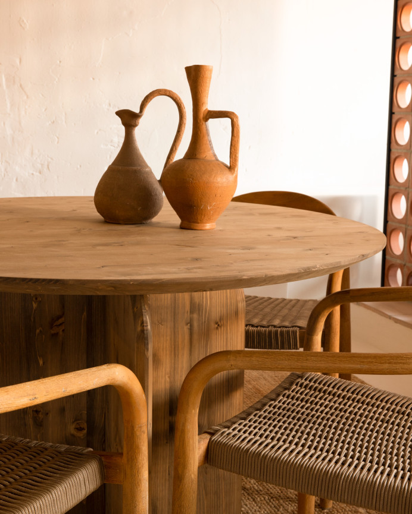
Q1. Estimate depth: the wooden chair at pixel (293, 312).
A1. Around 8 ft.

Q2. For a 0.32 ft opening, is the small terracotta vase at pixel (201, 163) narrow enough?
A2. No.

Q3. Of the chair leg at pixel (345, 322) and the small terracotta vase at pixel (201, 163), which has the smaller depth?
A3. The small terracotta vase.

